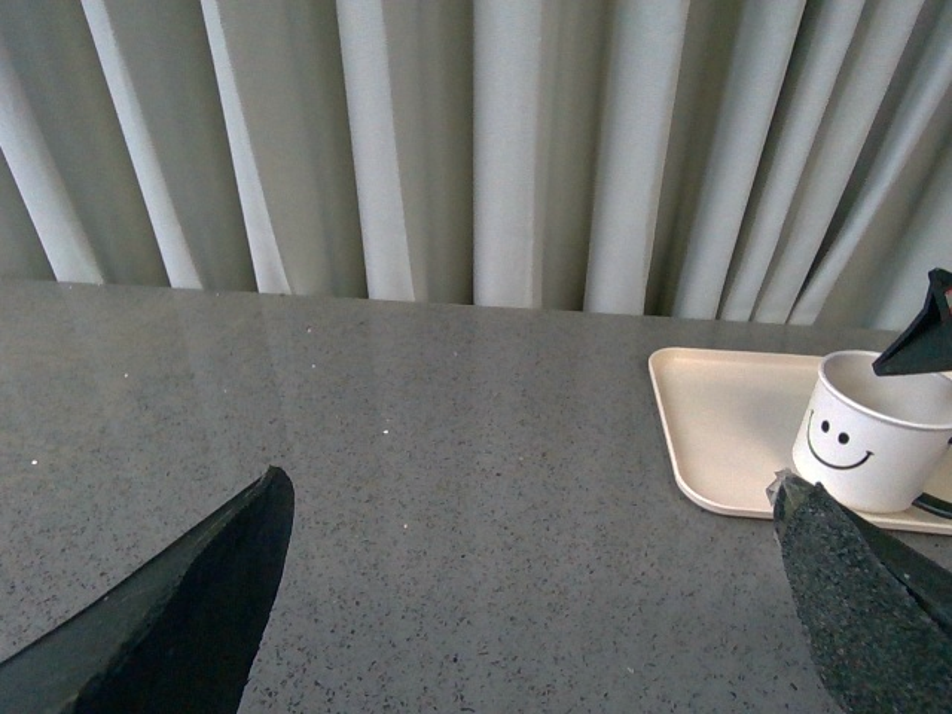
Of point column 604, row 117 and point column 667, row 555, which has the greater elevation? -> point column 604, row 117
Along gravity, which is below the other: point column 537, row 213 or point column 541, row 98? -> point column 537, row 213
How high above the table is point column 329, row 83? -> 235 mm
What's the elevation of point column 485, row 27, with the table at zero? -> 289 mm
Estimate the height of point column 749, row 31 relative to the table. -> 290 mm
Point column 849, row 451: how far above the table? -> 49 mm
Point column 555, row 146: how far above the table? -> 182 mm
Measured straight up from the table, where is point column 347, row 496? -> 0 mm
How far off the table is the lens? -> 310 mm
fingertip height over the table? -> 238 mm
